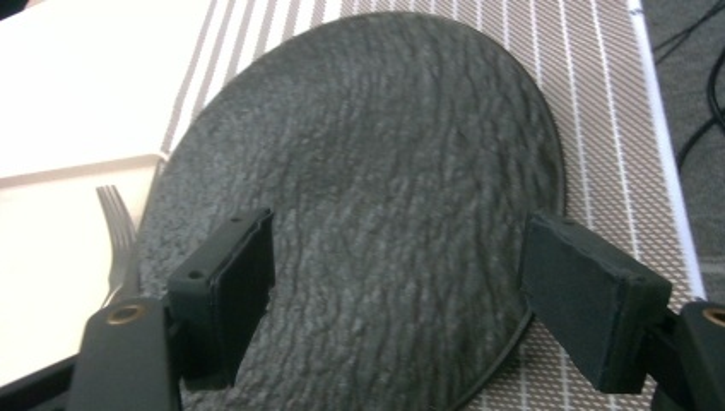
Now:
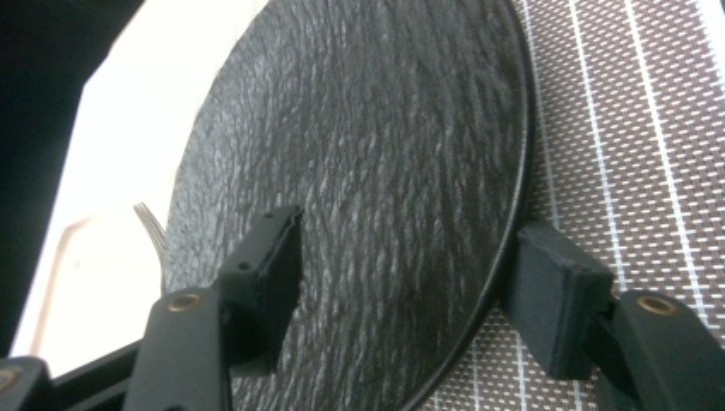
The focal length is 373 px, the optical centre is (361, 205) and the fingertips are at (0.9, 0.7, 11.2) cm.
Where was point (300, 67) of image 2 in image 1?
[329, 98]
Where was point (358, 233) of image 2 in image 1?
[385, 261]
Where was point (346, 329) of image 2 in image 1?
[371, 344]
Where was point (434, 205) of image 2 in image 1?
[468, 250]
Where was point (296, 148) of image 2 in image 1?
[317, 171]
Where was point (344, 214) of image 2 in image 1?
[370, 242]
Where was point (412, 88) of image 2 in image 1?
[450, 149]
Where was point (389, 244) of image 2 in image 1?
[419, 275]
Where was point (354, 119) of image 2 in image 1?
[386, 159]
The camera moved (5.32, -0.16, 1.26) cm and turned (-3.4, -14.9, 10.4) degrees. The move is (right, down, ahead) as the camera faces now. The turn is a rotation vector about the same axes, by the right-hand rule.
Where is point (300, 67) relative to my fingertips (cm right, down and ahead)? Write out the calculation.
Match in image 1: (329, 98)
Lens distortion: small
With the camera's turn undone = (329, 98) rotated by (3.4, 14.9, -10.4) degrees = (405, 72)
Shift in x = 405 - 300 = 105 px
Pixels from centre = 405 - 361 = 44 px
Depth = (focal length * move right - pixels from centre * move ahead) / shift = (373 * 5.32 - 44 * 1.26) / 105 = (1984.36 - 55.44) / 105 = 1928.92 / 105 = 18.4 cm
Right of the camera = (x - centre x) * depth / focal length = (300 - 361) * 18.4 / 373 = -3.0 cm
Down from the camera = (y - centre y) * depth / focal length = (67 - 205) * 18.4 / 373 = -6.8 cm
Offset = (right, down, depth) - fingertips = (-3.0, -6.8, 18.4) - (0.9, 0.7, 11.2) = (-3.9, -7.5, 7.2) cm
Between the fingers? no
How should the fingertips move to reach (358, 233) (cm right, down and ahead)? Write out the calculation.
Match in image 1: (385, 261)
Lens distortion: small
With the camera's turn undone = (385, 261) rotated by (3.4, 14.9, -10.4) degrees = (494, 226)
Shift in x = 494 - 358 = 136 px
Pixels from centre = 494 - 361 = 133 px
Depth = (focal length * move right - pixels from centre * move ahead) / shift = (373 * 5.32 - 133 * 1.26) / 136 = (1984.36 - 167.58) / 136 = 1816.78 / 136 = 13.4 cm
Right of the camera = (x - centre x) * depth / focal length = (358 - 361) * 13.4 / 373 = -0.1 cm
Down from the camera = (y - centre y) * depth / focal length = (233 - 205) * 13.4 / 373 = 1.0 cm
Offset = (right, down, depth) - fingertips = (-0.1, 1.0, 13.4) - (0.9, 0.7, 11.2) = (-1.0, 0.3, 2.2) cm
Between the fingers? no
